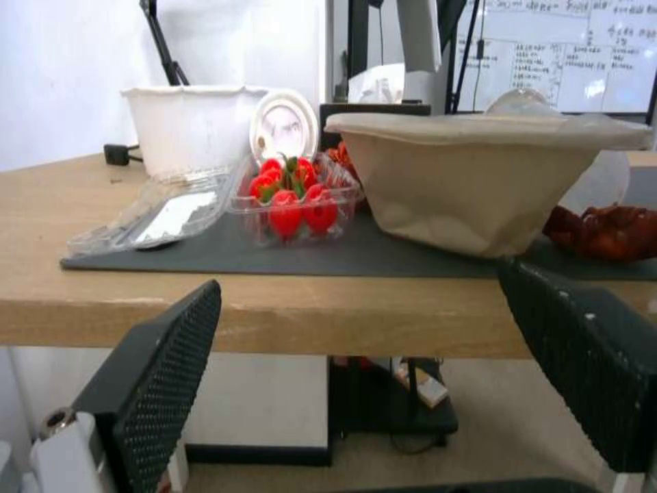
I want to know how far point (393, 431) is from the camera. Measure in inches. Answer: It's 41.3in away.
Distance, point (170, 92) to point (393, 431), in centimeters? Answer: They're about 95.0cm apart.
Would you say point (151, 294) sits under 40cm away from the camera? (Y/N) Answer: Y.
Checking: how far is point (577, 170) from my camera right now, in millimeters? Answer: Roughly 169mm.
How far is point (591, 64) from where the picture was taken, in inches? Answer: About 92.3in.
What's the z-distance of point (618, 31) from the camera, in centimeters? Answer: Depth: 229.6cm.
